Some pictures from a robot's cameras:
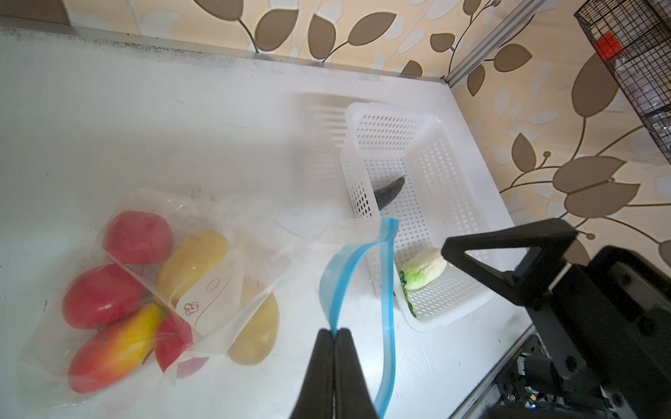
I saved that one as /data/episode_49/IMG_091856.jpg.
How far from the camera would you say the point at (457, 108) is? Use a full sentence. The distance between the camera and the point at (457, 108) comes out to 30.5 inches.
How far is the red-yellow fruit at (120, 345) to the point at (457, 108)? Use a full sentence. Measured in 3D, the distance from the red-yellow fruit at (120, 345) to the point at (457, 108) is 36.6 inches.
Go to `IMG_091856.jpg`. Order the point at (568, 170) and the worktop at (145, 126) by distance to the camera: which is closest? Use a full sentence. Checking the point at (568, 170) against the worktop at (145, 126), the one with less depth is the worktop at (145, 126).
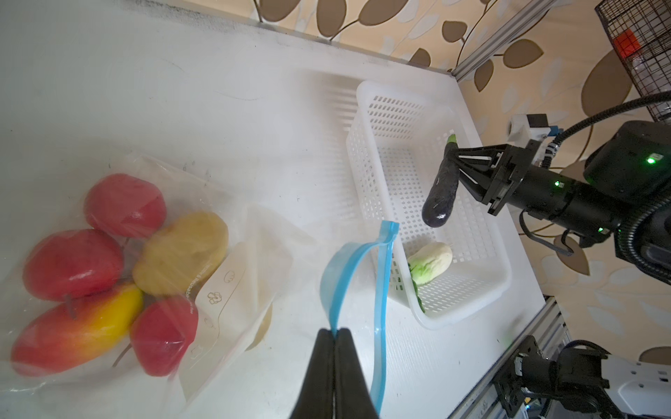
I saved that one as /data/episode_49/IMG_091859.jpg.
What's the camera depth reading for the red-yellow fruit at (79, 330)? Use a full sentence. The camera is separated from the red-yellow fruit at (79, 330) by 7.0 inches.
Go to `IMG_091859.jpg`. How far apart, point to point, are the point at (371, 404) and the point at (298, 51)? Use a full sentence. From the point at (371, 404) to the point at (298, 51) it is 20.6 inches.
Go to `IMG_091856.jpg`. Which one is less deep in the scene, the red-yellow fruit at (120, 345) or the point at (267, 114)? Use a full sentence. Of the red-yellow fruit at (120, 345) and the point at (267, 114), the camera is closer to the red-yellow fruit at (120, 345).
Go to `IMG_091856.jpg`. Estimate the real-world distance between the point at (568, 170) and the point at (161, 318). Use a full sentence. Between the point at (568, 170) and the point at (161, 318), the distance is 36.5 inches.
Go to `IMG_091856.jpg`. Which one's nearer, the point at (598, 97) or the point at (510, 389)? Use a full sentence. Of the point at (598, 97) and the point at (510, 389), the one in front from the camera's view is the point at (510, 389).
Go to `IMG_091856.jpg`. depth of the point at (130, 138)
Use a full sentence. The point at (130, 138) sits 12.7 inches from the camera.
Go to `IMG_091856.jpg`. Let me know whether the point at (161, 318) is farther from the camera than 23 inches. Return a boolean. False
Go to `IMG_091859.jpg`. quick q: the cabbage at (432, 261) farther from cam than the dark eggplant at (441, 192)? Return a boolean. True
